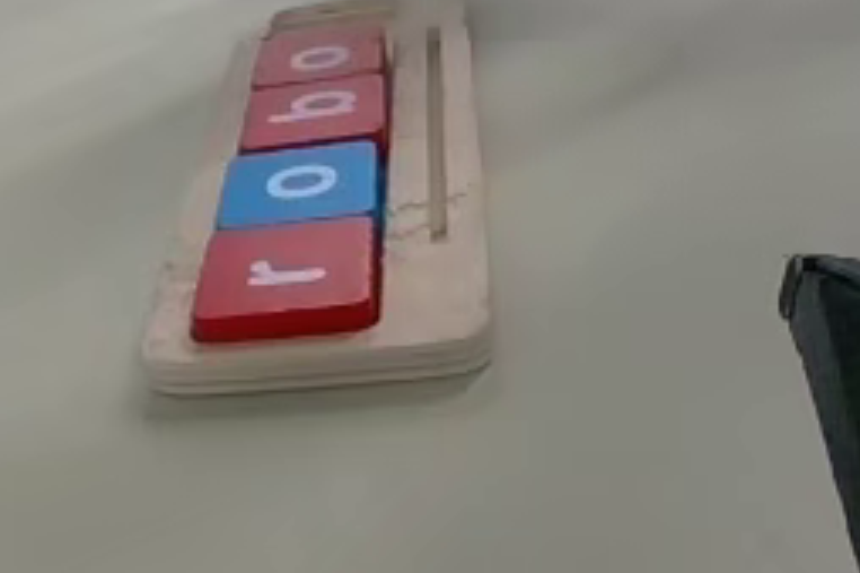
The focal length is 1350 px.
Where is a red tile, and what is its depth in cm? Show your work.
Position in the image: (275, 279)
Edge pixels: (196, 292), (381, 273)
Apparent size = √((381 − 196)² + (292 − 273)²) = 186 px
Actual size ≈ 3.1 cm
Distance = focal length × actual size ÷ apparent size = 1350 × 3.1 ÷ 186 = 22.5 cm
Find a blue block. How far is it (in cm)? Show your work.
Position in the image: (323, 184)
Edge pixels: (225, 194), (380, 177)
Apparent size = √((380 − 225)² + (194 − 177)²) = 156 px
Actual size ≈ 2.9 cm
Distance = focal length × actual size ÷ apparent size = 1350 × 2.9 ÷ 156 = 25.1 cm
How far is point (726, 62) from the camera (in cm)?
29.2
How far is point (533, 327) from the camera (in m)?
0.22
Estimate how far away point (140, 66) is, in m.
0.35
